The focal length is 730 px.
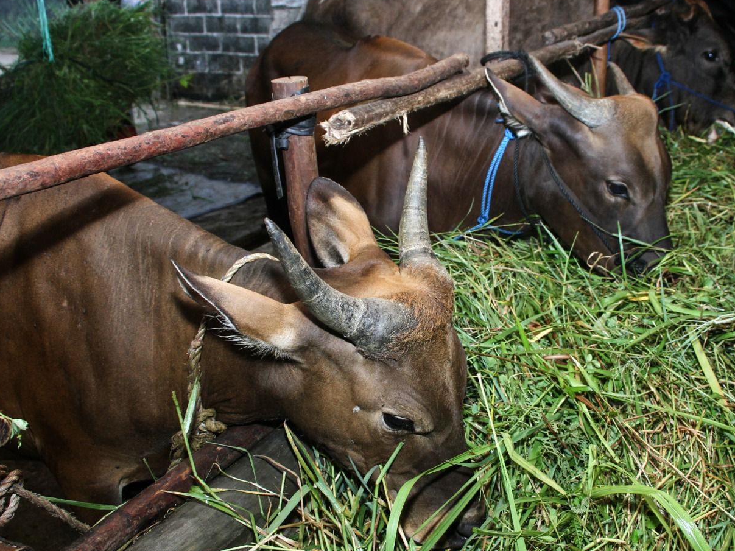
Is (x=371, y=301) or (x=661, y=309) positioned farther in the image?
(x=661, y=309)

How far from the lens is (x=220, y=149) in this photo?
980 cm

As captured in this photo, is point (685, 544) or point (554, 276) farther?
point (554, 276)

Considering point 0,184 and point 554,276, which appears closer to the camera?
point 0,184

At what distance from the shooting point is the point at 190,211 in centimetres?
722

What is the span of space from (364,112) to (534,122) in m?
1.22

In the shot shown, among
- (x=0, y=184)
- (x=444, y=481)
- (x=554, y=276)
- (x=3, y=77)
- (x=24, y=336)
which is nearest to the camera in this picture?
(x=0, y=184)

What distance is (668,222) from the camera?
4.38 metres

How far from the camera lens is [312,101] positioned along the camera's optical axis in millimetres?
2888

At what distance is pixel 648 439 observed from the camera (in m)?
2.73

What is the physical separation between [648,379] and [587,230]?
120cm

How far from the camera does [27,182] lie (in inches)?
76.8

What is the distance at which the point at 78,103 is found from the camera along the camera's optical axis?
6.75m

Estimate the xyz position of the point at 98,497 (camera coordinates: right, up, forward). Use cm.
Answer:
(-107, -88, 290)

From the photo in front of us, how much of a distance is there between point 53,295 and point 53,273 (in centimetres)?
8

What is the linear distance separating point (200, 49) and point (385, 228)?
32.5 ft

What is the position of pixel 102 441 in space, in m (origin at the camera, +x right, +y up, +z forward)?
(-1.04, -0.65, 2.86)

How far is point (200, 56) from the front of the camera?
1308 cm

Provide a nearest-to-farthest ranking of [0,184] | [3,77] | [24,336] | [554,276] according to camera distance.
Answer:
1. [0,184]
2. [24,336]
3. [554,276]
4. [3,77]

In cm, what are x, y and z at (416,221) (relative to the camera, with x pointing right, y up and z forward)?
(17, 19, 256)

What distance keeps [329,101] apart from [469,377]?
49.5 inches

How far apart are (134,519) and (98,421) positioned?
2.17 ft

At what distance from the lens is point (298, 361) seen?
2333 millimetres
